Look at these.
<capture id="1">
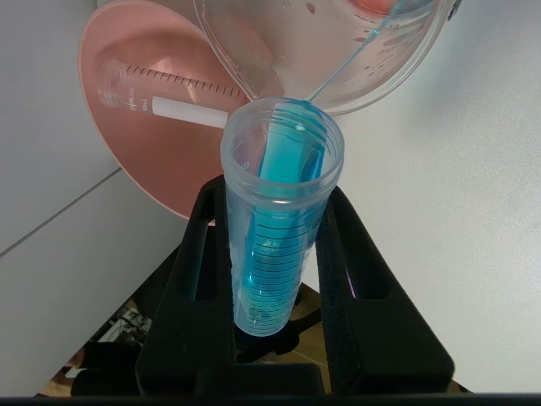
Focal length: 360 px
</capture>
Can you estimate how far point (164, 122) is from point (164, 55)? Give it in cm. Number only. 5.8
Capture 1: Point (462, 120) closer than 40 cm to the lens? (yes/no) Yes.
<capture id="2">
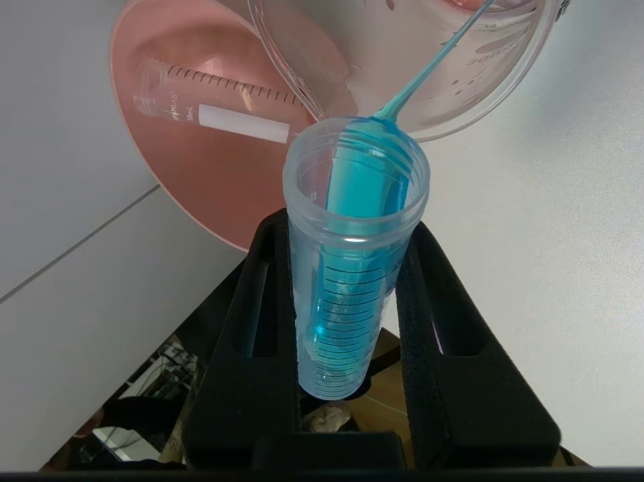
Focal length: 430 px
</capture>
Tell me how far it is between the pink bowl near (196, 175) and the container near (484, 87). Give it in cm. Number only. 21.4
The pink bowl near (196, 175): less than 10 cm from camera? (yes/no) No.
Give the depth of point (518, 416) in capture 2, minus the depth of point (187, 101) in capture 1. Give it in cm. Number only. -16.7
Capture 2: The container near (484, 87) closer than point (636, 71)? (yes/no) Yes.
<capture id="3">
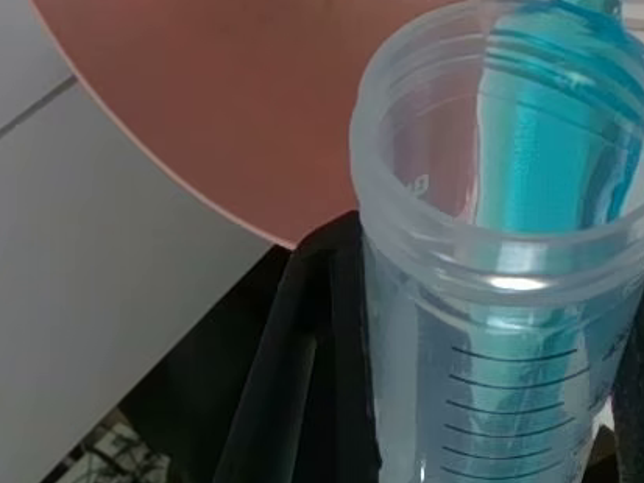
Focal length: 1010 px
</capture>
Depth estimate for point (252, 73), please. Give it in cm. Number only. 29.5
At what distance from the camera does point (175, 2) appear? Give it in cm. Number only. 29.0
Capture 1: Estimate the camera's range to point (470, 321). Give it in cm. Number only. 30.1
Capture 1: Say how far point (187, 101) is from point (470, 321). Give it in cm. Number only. 27.4
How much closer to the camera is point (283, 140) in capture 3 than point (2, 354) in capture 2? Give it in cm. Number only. 8.3
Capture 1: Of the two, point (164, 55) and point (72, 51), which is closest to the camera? point (164, 55)
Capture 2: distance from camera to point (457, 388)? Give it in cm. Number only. 7.2
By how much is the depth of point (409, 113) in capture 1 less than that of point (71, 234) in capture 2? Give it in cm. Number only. 14.3
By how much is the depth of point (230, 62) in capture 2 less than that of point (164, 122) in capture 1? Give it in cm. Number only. 4.4
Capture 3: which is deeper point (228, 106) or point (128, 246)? point (128, 246)
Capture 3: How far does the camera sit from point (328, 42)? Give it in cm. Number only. 29.4
